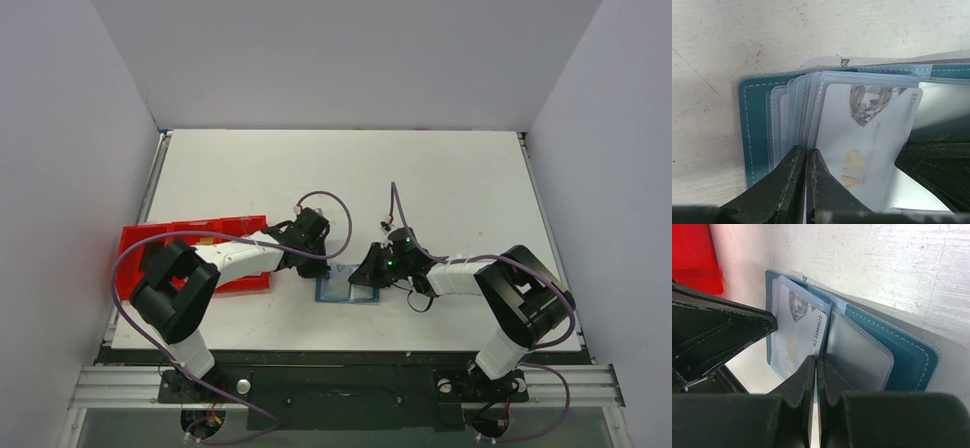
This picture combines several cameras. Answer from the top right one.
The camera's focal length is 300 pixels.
| the card holder at (755, 112) lateral offset from jaws | Left: 2.3cm. |
| the card holder at (755, 112) camera depth | 14.2cm. |
